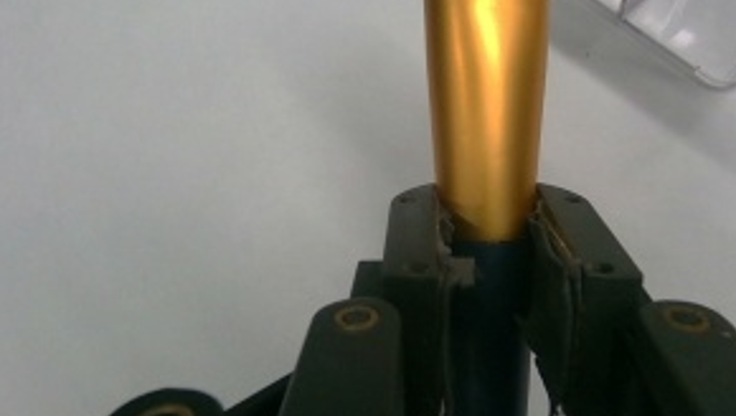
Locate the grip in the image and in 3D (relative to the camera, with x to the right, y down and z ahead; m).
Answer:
[488, 234], at (0.020, 0.004, 0.089)

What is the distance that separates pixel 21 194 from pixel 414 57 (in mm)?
146

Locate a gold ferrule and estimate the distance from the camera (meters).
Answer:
[486, 92], 0.082 meters

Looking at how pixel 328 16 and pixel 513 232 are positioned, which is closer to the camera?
pixel 513 232

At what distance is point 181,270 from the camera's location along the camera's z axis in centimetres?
18.5

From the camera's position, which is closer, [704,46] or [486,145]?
[486,145]

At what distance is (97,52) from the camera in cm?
22.1

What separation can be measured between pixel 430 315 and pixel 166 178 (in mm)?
147

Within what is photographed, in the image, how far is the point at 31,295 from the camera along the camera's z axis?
195 millimetres

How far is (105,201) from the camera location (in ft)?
0.65

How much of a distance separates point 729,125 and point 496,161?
0.383ft

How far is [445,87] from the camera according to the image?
85 mm

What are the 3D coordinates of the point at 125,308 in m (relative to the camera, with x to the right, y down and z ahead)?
(-0.076, 0.032, 0.185)

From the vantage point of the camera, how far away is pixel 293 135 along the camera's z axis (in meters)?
0.19

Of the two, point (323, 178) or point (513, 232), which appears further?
point (323, 178)

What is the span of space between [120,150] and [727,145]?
201 mm

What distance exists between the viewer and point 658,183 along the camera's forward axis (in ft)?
0.51

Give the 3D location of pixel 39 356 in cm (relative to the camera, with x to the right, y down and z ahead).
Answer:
(-10.3, 4.7, 18.7)

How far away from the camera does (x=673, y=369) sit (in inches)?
2.28
